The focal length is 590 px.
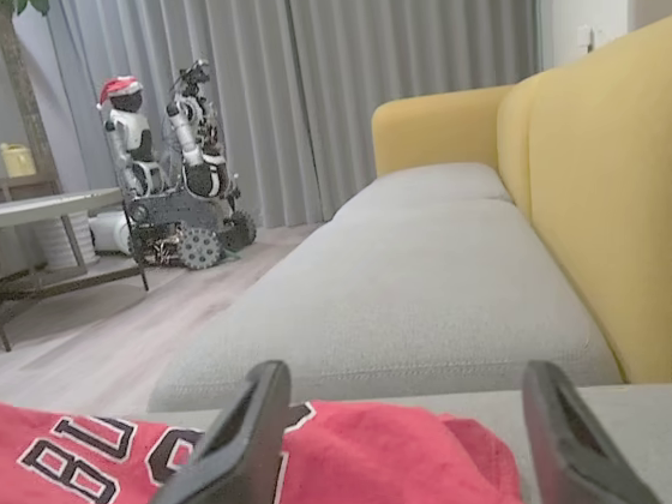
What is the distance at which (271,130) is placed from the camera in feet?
12.903

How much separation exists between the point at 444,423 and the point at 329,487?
7.5 cm

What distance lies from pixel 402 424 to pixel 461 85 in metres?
3.591

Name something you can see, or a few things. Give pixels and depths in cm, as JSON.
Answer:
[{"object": "table", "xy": [1, 210], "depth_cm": 221.3}, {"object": "curtain", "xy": [348, 18], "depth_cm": 370.9}]

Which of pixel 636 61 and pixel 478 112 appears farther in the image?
pixel 478 112

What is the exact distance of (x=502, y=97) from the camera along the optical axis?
275.0 centimetres

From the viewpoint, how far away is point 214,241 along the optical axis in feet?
9.995

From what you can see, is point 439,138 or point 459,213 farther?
point 439,138

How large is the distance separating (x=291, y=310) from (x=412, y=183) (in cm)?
151.0

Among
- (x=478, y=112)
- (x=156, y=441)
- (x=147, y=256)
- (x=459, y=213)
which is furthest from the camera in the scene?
(x=147, y=256)

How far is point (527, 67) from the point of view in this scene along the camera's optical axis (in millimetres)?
3558

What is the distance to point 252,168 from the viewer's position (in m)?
4.001

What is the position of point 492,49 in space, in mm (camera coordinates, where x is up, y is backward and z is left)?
(1184, -3580, -928)

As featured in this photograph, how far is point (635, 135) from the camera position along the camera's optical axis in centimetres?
59.8

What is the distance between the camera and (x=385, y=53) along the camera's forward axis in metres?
3.702

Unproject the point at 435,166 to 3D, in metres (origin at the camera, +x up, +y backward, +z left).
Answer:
(0.404, -2.854, -0.474)

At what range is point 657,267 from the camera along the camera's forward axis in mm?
555

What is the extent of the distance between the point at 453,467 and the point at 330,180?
12.103 ft
